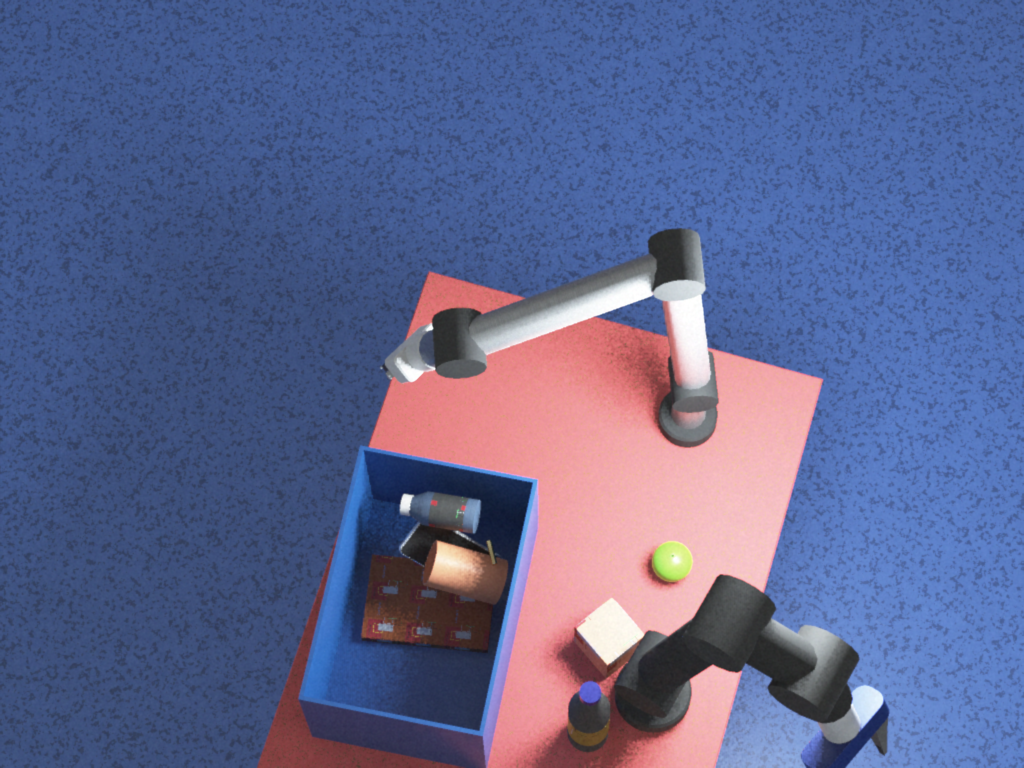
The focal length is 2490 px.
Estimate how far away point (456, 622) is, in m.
3.676
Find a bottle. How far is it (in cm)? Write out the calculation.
Pixel: (442, 511)
Edge pixels: (401, 504), (478, 517)
Span in the image = √((478 - 401)² + (517 - 504)²) = 78 px
Actual span ≈ 11.5 cm
Depth = focal length · actual span / span in the image = 2490 · 11.5 / 78 = 367.1 cm
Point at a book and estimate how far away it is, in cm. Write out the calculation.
Pixel: (421, 610)
Edge pixels: (366, 597), (491, 611)
Span in the image = √((491 - 366)² + (611 - 597)²) = 126 px
Actual span ≈ 18.7 cm
Depth = focal length · actual span / span in the image = 2490 · 18.7 / 126 = 369.5 cm
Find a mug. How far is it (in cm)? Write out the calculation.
Pixel: (464, 572)
Edge pixels: (426, 561), (504, 583)
Span in the image = √((504 - 426)² + (583 - 561)²) = 81 px
Actual span ≈ 12.4 cm
Depth = focal length · actual span / span in the image = 2490 · 12.4 / 81 = 381.2 cm
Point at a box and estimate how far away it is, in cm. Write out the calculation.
Pixel: (608, 637)
Edge pixels: (589, 615), (628, 660)
Span in the image = √((628 - 589)² + (660 - 615)²) = 60 px
Actual span ≈ 8.6 cm
Depth = focal length · actual span / span in the image = 2490 · 8.6 / 60 = 356.9 cm
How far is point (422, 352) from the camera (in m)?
3.351
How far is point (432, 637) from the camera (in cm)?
366.9
